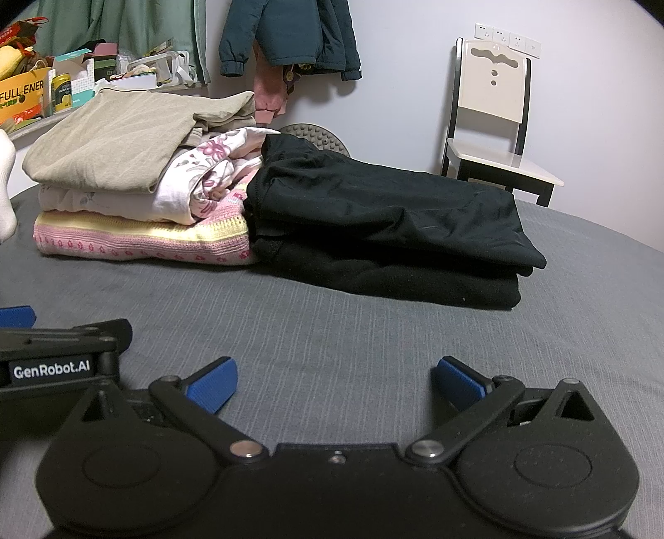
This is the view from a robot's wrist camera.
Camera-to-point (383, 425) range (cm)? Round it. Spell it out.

twelve centimetres

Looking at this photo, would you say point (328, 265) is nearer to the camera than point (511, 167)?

yes

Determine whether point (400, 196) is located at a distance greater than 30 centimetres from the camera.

no

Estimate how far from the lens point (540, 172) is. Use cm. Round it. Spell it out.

ninety-one centimetres

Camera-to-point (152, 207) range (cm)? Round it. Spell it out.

eighteen centimetres

